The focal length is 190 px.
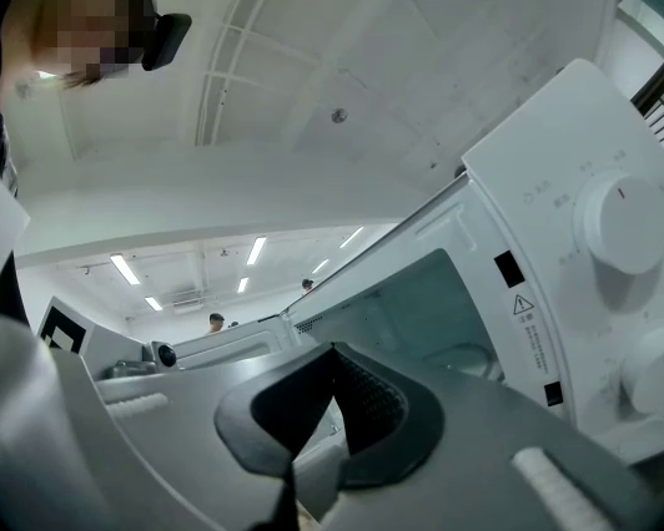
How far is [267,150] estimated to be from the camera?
2.357 meters

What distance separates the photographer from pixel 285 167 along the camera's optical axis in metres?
2.415

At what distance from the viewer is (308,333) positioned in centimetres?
33.0

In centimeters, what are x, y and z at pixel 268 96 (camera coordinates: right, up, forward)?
(-80.9, 209.0, 177.7)

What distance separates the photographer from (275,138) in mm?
2374

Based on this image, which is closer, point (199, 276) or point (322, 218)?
point (322, 218)

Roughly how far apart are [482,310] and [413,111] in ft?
12.482

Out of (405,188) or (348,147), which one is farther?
(405,188)

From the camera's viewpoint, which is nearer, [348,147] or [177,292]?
[348,147]

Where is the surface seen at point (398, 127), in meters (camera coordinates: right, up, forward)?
(1.183, 2.445, 2.744)

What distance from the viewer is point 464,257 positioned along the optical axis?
0.112 meters

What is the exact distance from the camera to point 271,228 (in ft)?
7.036

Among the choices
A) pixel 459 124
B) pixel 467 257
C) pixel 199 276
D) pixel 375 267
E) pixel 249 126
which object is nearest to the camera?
pixel 467 257

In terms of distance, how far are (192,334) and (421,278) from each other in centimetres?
614.4

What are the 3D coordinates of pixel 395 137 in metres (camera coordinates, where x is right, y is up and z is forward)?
(1.159, 2.354, 2.930)

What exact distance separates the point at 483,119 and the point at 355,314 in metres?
5.202

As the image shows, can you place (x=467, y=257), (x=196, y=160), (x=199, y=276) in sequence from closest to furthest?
1. (x=467, y=257)
2. (x=196, y=160)
3. (x=199, y=276)

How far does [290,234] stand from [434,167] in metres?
3.915

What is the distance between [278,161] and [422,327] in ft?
8.966

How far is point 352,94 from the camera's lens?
2.052 meters

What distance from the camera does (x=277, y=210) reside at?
2.136m

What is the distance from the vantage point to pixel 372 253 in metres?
0.171

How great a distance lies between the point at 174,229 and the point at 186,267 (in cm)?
282.3
